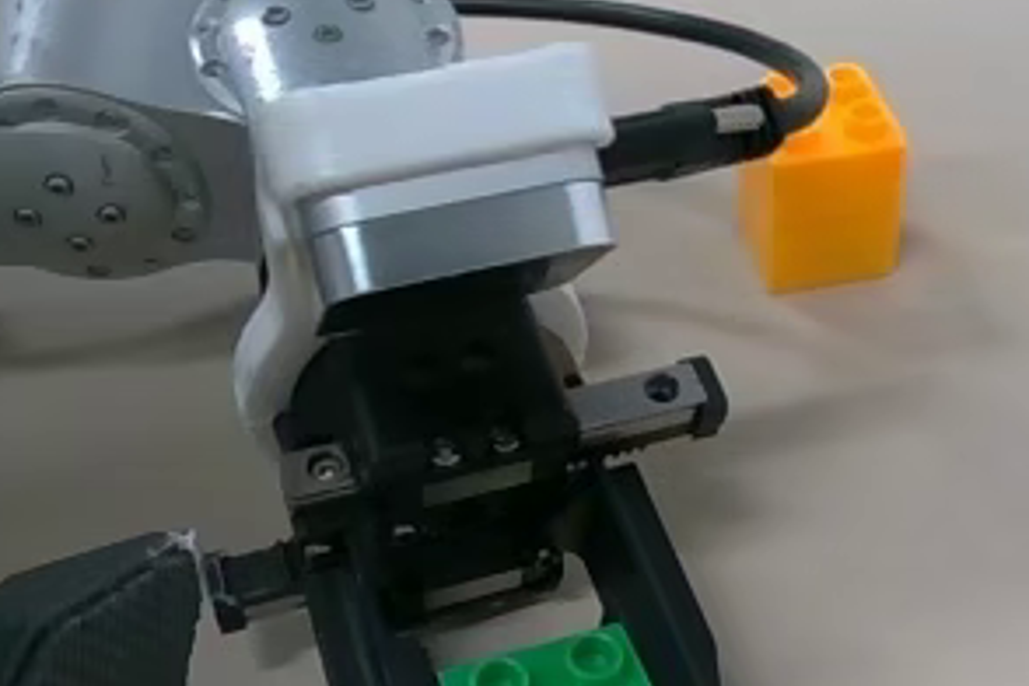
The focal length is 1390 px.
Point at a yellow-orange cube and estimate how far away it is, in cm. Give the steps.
Pixel: (824, 197)
Edge pixels: (740, 178), (904, 178)
Size in pixels = 904 - 740 = 164 px
Real size: about 3.6 cm
Depth = focal length * real size / size in pixels = 1390 * 3.6 / 164 = 30.5 cm
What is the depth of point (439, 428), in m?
0.23
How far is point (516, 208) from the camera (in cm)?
20.2
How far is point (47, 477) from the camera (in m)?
0.30
